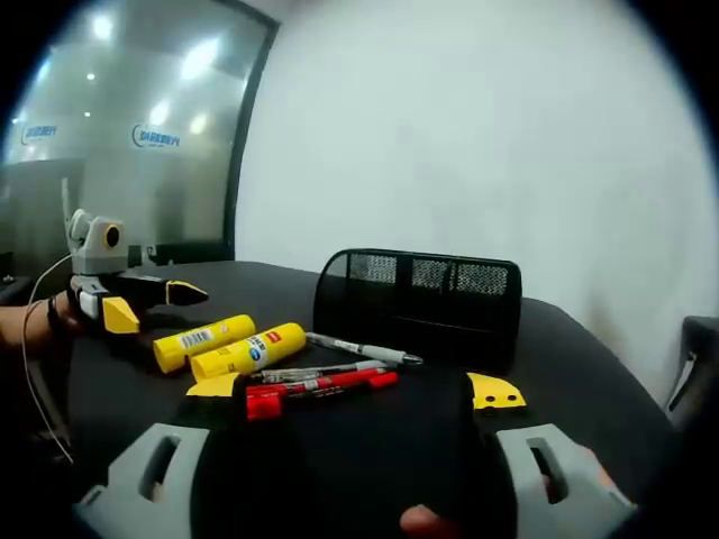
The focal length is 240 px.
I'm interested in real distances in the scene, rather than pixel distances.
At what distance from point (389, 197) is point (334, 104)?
418mm

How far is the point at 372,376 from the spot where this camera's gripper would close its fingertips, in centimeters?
5.2

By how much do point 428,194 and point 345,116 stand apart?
398mm

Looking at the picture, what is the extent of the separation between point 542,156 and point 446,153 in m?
0.261

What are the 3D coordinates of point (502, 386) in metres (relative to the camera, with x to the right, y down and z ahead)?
(0.065, 0.052, 0.083)

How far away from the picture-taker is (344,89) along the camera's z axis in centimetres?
66.2

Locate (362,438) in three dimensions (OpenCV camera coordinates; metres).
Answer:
(0.002, 0.097, 0.111)

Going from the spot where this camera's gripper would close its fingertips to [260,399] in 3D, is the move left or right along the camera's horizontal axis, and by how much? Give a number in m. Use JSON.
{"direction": "left", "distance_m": 0.074}

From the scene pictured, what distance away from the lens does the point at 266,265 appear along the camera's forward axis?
0.856m

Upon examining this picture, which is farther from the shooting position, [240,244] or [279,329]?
[240,244]

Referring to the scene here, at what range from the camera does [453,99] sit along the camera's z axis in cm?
50.0

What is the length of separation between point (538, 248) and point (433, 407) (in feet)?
1.651

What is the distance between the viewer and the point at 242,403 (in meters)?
0.086

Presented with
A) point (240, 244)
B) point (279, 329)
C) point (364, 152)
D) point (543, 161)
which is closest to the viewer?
point (279, 329)

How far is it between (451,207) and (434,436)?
1.783 feet

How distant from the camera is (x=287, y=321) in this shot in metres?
0.304

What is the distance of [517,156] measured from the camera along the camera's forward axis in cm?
44.2

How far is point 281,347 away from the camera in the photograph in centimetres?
19.1

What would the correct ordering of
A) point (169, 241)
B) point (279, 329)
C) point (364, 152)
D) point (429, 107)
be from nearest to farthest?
1. point (279, 329)
2. point (429, 107)
3. point (364, 152)
4. point (169, 241)

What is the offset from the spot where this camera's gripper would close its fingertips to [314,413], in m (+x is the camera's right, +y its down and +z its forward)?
(-0.040, 0.037, 0.003)

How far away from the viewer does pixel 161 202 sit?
0.688 meters

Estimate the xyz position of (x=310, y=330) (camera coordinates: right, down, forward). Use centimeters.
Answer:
(-5.8, 7.4, 28.0)

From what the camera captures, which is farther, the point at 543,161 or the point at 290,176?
the point at 290,176

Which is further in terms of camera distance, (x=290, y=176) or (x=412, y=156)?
(x=290, y=176)

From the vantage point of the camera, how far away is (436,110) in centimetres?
53.1

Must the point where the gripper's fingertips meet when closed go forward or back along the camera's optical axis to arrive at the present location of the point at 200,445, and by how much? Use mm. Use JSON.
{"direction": "back", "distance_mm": 80}

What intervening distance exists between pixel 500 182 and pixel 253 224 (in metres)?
0.914
